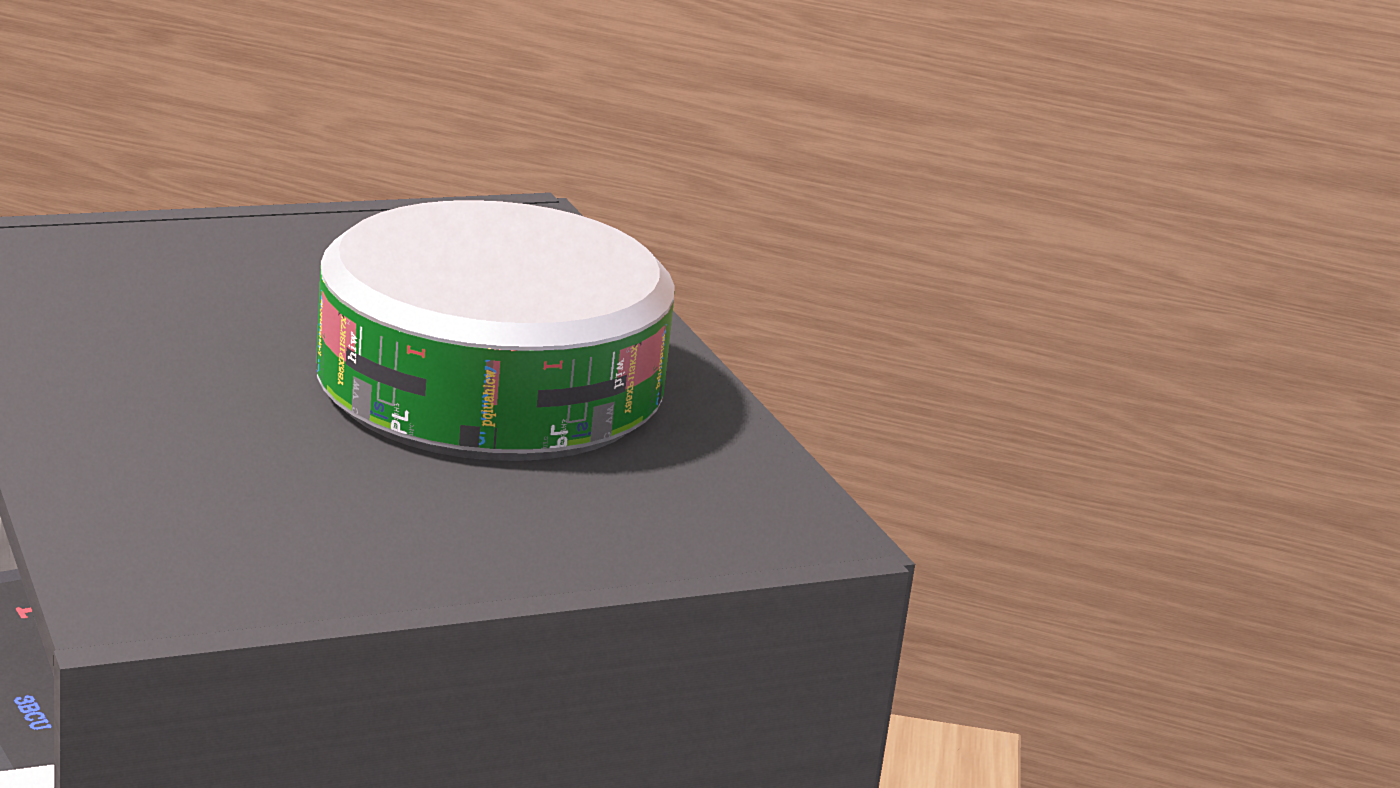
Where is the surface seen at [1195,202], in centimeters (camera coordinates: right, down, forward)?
(48.3, -18.7, 242.3)

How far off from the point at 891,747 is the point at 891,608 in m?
1.06

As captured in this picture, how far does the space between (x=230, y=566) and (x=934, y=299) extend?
2055 mm

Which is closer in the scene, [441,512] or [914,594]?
[441,512]

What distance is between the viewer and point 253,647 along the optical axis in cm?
49.0

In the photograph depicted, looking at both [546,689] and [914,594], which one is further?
[914,594]

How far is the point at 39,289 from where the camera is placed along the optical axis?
2.090 ft

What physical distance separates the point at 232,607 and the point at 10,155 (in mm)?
2422

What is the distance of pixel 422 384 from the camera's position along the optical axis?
0.57 meters

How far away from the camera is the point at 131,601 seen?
1.647 ft

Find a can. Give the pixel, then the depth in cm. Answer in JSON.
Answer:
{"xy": [493, 329], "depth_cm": 56.1}

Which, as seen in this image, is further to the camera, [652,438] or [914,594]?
[914,594]

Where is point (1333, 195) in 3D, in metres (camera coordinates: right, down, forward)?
(0.607, -0.190, 2.381)

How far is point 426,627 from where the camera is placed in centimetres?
50.4

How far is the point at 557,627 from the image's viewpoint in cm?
51.7

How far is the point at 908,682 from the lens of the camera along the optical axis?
2720 mm

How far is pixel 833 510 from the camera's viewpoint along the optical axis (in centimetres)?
57.2

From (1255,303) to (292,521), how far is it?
6.596 feet
